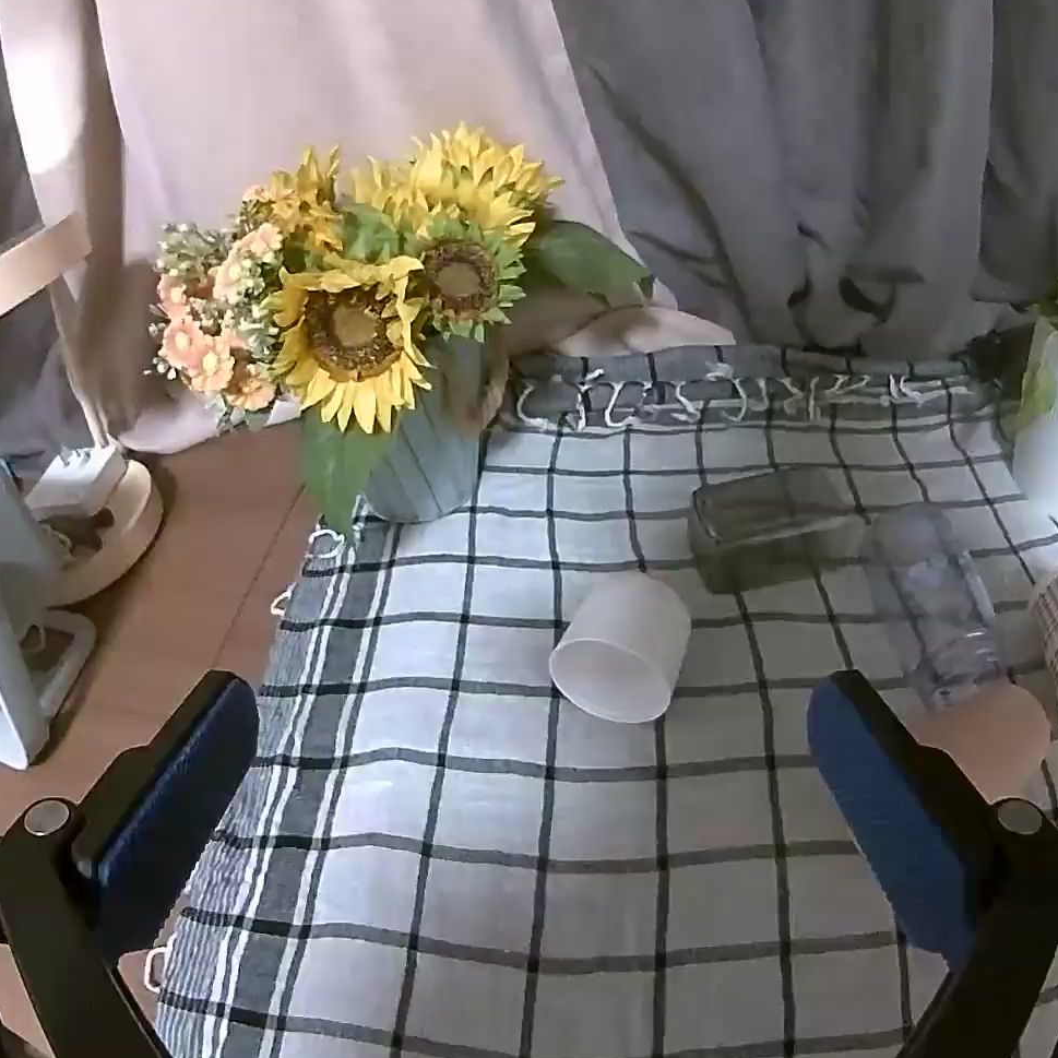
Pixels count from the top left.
The cloth located at column 475, row 918 has a depth from the camera of 11 inches.
